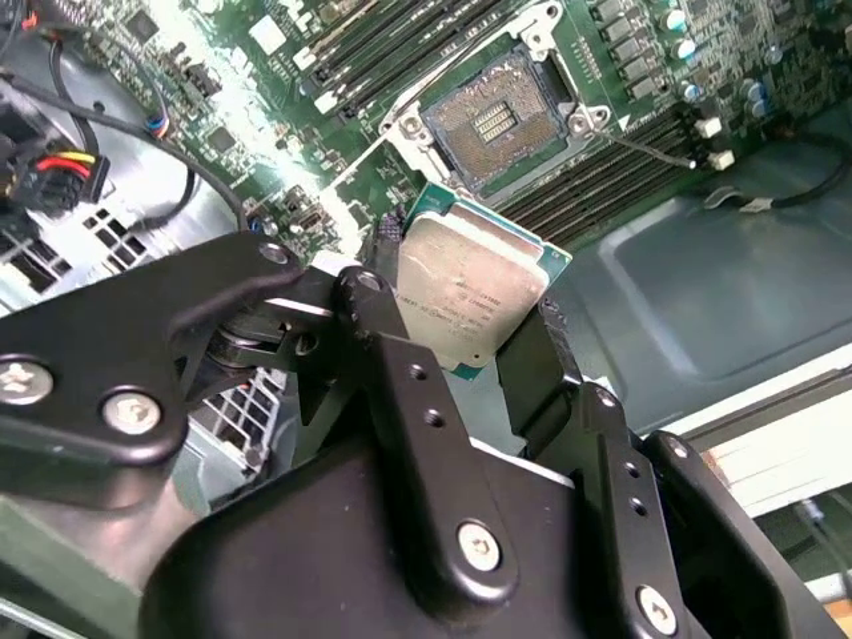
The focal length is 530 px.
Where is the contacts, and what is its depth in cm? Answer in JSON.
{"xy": [495, 123], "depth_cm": 26.7}
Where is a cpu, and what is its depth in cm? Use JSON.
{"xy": [473, 286], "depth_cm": 14.9}
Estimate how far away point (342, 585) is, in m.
0.059
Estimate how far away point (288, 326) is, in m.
0.108
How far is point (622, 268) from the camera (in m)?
0.282
